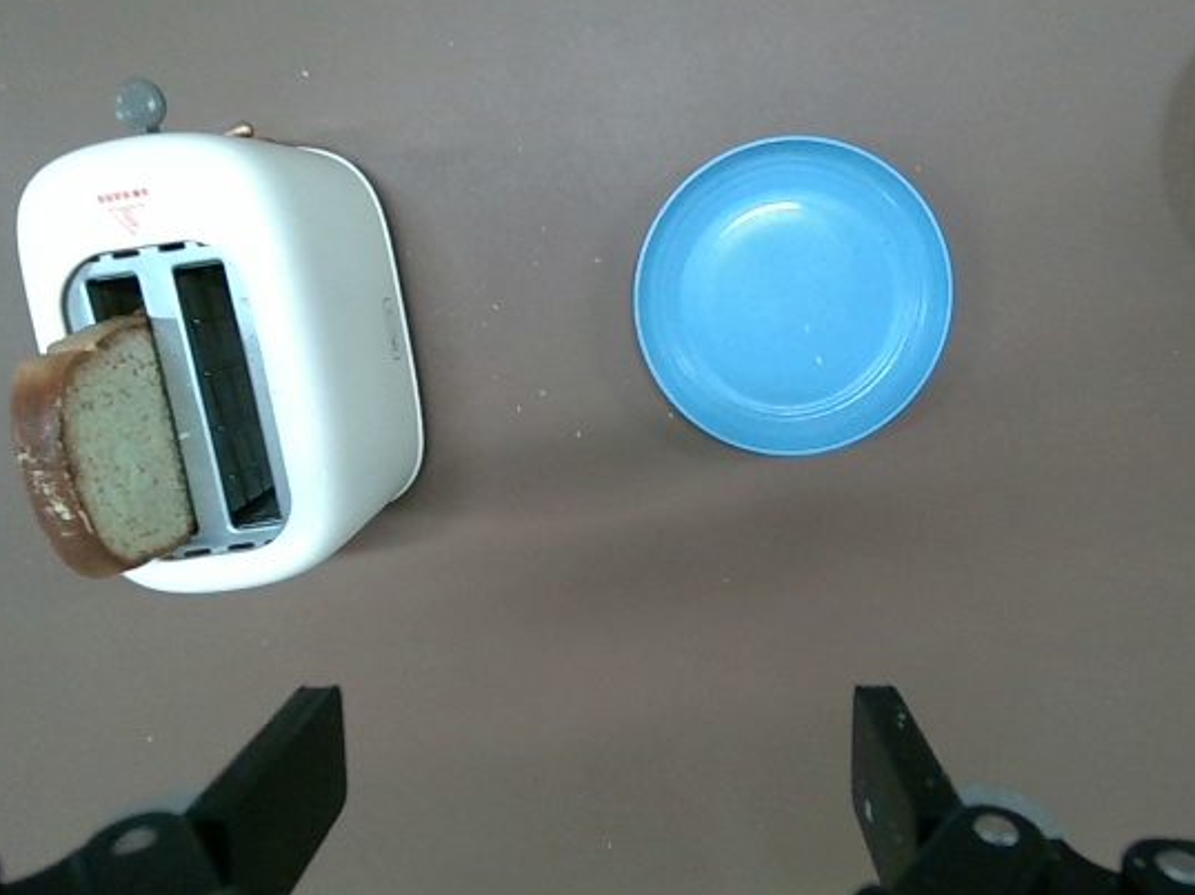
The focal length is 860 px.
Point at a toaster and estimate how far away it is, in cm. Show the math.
Pixel: (252, 245)
Edge pixels: (180, 135), (276, 580)
Span in pixels = √((276 − 180)² + (580 − 135)²) = 455 px
True span ≈ 21.4 cm
Depth = focal length × true span / span in pixels = 860 × 21.4 / 455 = 40.4 cm
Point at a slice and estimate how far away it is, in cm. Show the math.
Pixel: (94, 425)
Edge pixels: (70, 335), (127, 568)
Span in pixels = √((127 − 70)² + (568 − 335)²) = 240 px
True span ≈ 10.2 cm
Depth = focal length × true span / span in pixels = 860 × 10.2 / 240 = 36.5 cm
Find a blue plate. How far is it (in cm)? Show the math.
Pixel: (794, 285)
Edge pixels: (680, 409), (906, 183)
Span in pixels = √((906 − 680)² + (409 − 183)²) = 320 px
True span ≈ 19.8 cm
Depth = focal length × true span / span in pixels = 860 × 19.8 / 320 = 53.2 cm
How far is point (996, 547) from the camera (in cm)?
58.7
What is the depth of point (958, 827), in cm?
10.5
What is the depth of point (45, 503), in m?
0.337
